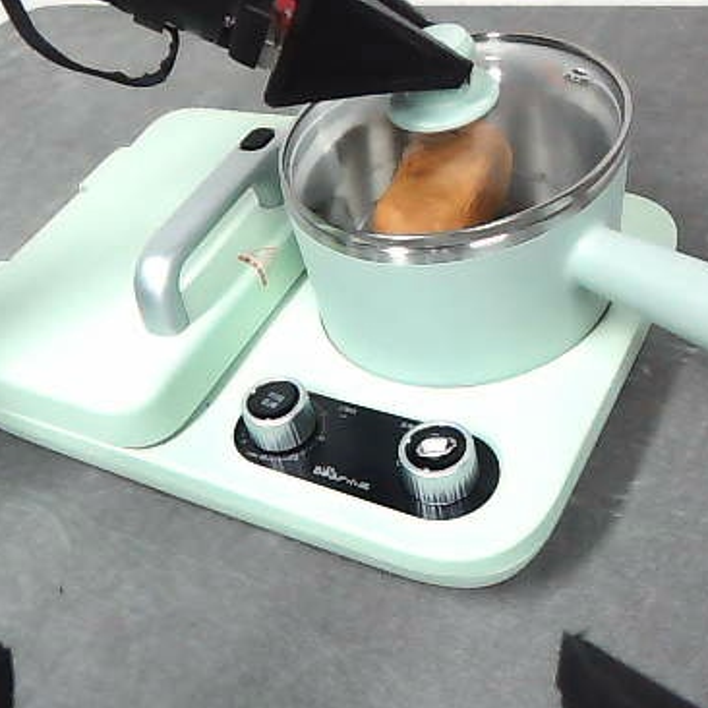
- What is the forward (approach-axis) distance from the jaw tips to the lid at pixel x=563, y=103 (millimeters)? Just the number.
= 338
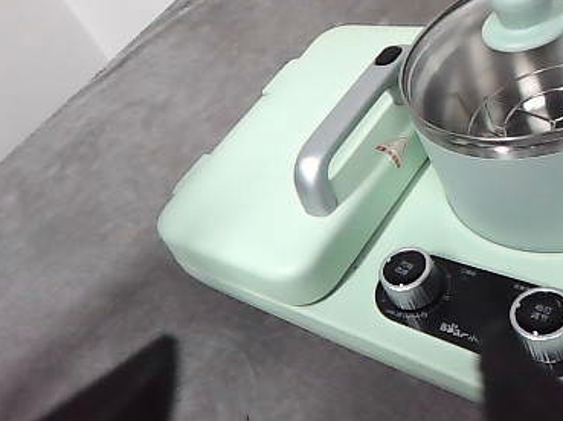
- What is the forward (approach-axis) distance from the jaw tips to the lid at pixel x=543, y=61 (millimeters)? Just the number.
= 280
